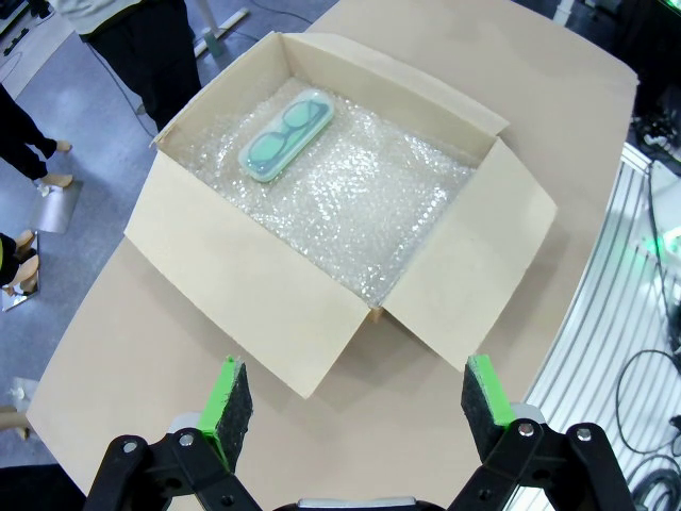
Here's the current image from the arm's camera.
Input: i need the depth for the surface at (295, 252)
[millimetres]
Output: 396
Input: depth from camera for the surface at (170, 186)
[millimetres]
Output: 451
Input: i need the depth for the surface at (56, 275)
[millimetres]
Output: 1524
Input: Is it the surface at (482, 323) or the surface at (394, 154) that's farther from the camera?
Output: surface at (394, 154)
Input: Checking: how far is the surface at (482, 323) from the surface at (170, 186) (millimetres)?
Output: 406
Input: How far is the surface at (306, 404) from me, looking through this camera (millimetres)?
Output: 450
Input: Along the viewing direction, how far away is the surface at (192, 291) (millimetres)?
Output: 445
